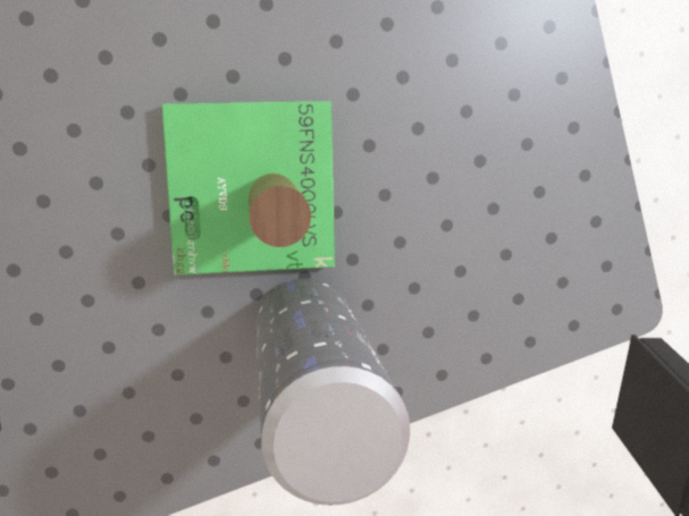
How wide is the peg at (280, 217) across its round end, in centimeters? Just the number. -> 2.5
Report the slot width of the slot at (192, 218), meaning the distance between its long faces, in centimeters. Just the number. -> 0.8
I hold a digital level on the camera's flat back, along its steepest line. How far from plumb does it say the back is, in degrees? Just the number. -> 75
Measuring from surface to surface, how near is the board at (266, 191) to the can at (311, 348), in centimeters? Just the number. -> 0.7
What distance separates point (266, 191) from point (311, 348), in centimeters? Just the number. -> 6.5
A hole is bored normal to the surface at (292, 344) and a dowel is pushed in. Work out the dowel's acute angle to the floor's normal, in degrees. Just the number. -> 90
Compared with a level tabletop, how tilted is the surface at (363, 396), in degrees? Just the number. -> 0
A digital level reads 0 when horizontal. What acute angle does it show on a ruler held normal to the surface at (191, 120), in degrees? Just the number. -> 90
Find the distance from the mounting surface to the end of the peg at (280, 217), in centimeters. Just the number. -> 7.0
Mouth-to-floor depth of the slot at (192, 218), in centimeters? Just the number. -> 0.5
